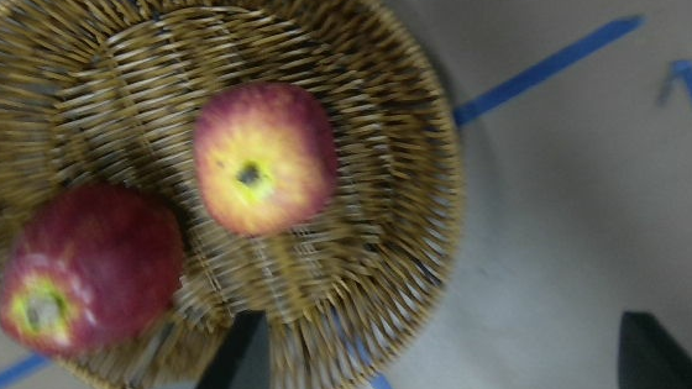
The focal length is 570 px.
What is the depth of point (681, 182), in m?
0.31
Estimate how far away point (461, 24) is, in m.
0.29
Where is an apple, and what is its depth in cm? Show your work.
Position in the image: (263, 136)
Edge pixels: (253, 83), (277, 231)
Size in the image = sqrt((277 - 253)**2 + (231 - 83)**2) = 150 px
Real size ~ 6.5 cm
Depth = focal length * real size / size in the image = 570 * 6.5 / 150 = 24.7 cm
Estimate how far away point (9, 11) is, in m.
0.25
